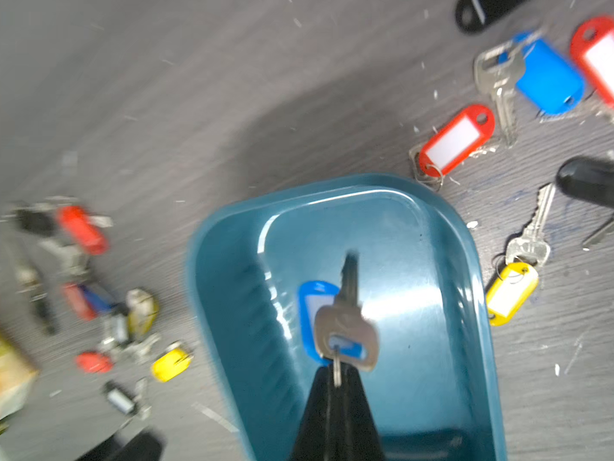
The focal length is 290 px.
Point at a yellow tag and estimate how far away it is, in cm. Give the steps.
Location: (513, 286)
Edges: (494, 281), (522, 304)
Size in the image = √((522 − 494)² + (304 − 281)²) = 36 px
Physical size ≈ 2.3 cm
Distance = focal length × physical size / size in the image = 290 × 2.3 / 36 = 18.5 cm
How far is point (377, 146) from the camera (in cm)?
19.1
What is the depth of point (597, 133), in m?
0.160
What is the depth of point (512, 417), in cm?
21.9
